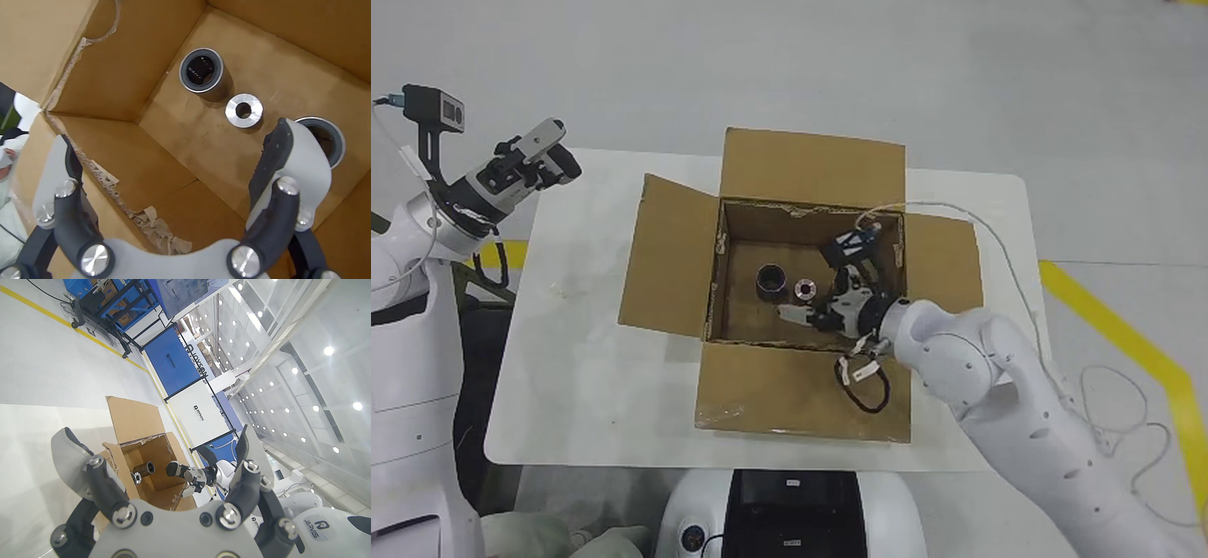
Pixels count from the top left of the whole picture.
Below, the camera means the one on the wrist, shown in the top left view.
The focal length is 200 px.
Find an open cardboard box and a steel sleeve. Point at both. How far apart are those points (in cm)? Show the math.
Open cardboard box: pixel (295, 15), depth ≈ 19.1 cm
Steel sleeve: pixel (333, 146), depth ≈ 17.0 cm
Gap across the image ≈ 12.9 cm
Depth gap = 19.1 - 17.0 = 2.1 cm
Total distance = √(gap across the image² + depth gap²) = √(12.9² + 2.1²) = 13.1 cm
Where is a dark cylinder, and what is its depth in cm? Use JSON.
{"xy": [202, 72], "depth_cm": 26.6}
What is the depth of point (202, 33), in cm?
29.8
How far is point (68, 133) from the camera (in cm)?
19.2
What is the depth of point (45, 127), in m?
0.193
